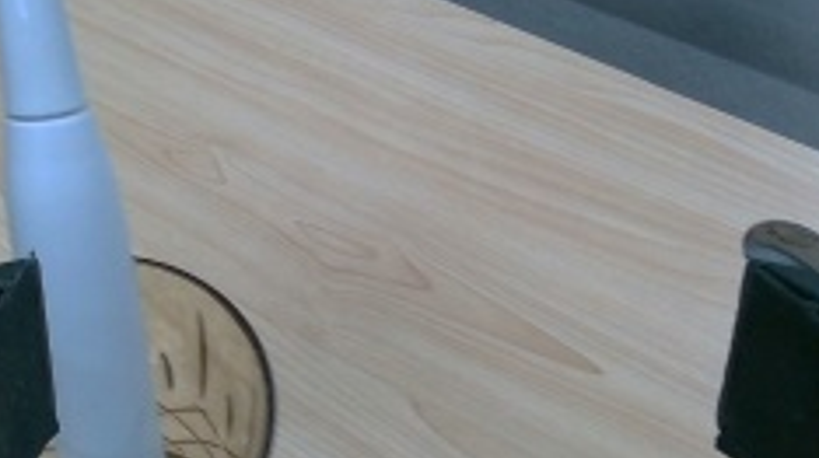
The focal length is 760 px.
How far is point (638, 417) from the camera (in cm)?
27.6
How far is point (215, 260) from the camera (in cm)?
30.2
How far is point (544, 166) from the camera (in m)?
0.35
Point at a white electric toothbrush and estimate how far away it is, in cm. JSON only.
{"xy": [68, 215], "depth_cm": 14.7}
